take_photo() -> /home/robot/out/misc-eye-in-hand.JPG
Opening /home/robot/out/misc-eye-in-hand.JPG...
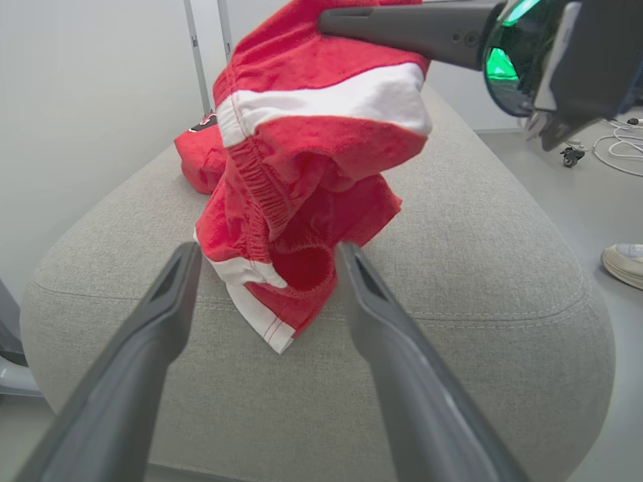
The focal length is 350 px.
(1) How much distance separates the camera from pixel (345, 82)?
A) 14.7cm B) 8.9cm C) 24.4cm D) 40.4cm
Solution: A) 14.7cm
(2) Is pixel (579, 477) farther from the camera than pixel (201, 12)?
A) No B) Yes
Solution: A) No
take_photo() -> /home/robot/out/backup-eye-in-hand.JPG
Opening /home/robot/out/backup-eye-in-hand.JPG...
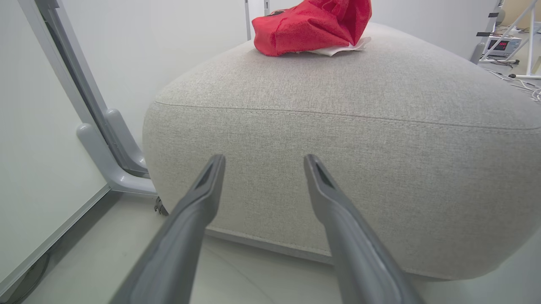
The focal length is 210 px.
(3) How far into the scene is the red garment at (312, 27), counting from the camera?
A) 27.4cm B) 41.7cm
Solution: A) 27.4cm
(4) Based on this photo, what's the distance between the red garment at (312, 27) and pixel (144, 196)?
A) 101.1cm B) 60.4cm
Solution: B) 60.4cm
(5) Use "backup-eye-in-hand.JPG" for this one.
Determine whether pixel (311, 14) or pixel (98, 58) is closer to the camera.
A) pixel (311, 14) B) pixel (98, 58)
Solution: A) pixel (311, 14)
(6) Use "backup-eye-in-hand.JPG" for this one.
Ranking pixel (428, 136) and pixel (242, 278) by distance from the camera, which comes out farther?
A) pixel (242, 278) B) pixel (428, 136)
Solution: A) pixel (242, 278)
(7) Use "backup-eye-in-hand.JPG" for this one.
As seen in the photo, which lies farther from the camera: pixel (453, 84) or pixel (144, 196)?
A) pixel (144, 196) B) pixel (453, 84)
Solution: A) pixel (144, 196)
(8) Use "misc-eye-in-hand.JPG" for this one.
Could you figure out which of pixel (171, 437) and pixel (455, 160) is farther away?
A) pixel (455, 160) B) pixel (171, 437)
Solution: A) pixel (455, 160)
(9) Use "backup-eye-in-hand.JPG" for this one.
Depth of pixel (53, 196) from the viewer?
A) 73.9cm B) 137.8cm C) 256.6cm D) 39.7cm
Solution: D) 39.7cm
